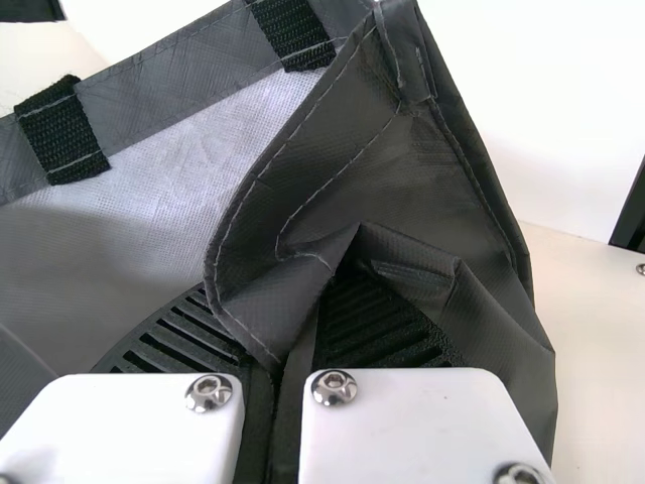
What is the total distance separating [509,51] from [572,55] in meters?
0.046

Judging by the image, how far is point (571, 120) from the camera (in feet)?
1.093

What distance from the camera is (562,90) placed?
0.317 m

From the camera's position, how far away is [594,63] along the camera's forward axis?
0.288 meters

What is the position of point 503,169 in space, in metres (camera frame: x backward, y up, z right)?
(-0.421, 0.076, 0.193)

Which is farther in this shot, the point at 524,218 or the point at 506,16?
the point at 524,218

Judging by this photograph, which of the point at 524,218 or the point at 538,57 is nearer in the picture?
the point at 538,57

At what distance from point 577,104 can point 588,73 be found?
0.029 meters

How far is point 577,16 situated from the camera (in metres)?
0.271

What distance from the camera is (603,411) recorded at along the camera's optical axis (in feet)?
1.120

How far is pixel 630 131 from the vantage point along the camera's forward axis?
1.026 ft

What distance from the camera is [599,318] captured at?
1.259ft

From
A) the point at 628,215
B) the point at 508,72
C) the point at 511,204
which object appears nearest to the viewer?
the point at 508,72

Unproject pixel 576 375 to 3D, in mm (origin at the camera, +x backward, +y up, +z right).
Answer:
(-362, -124, 235)

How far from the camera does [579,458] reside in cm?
32.8

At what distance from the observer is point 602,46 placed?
0.910 ft

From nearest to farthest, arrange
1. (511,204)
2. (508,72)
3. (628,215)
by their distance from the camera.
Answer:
(508,72)
(628,215)
(511,204)

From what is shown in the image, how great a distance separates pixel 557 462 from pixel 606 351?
0.368 feet

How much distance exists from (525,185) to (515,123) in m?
0.082

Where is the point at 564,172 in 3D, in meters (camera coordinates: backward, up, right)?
(-0.380, 0.066, 0.234)

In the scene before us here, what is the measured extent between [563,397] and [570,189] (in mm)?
199

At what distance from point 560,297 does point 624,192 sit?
118 millimetres

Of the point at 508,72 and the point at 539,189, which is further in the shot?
the point at 539,189
